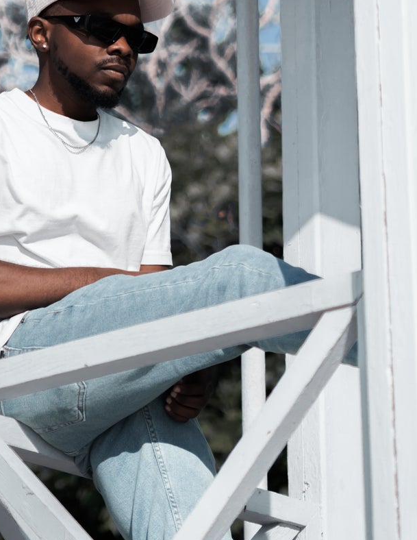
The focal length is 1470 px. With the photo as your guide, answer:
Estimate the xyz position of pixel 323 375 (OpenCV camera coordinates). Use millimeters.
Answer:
(163, 148, 2105)

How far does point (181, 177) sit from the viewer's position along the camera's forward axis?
7.63m

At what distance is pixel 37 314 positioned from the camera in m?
2.85

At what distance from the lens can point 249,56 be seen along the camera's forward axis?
3967 millimetres

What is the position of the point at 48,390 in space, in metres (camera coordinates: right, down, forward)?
(-0.30, 0.23, 2.79)

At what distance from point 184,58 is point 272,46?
0.65 m

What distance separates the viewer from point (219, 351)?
8.62ft

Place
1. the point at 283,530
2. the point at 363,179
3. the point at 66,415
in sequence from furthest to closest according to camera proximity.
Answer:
the point at 283,530 → the point at 66,415 → the point at 363,179

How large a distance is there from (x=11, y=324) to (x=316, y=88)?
3.88ft

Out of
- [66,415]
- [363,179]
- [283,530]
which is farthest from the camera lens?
[283,530]

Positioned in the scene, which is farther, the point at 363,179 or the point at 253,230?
the point at 253,230

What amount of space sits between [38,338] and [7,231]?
12.6 inches

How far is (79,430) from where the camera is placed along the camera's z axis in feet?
9.32

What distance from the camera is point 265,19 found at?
10.5 metres

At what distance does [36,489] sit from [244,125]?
166 centimetres

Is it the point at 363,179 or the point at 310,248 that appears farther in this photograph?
the point at 310,248

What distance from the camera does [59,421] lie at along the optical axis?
281cm

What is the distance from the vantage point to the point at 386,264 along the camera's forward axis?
1966 mm

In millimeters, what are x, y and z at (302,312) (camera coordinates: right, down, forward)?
(135, 60, 2113)

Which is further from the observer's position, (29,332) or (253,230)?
(253,230)

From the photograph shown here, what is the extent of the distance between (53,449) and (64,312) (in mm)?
345

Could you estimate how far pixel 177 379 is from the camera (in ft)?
8.98

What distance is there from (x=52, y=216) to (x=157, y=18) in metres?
0.66
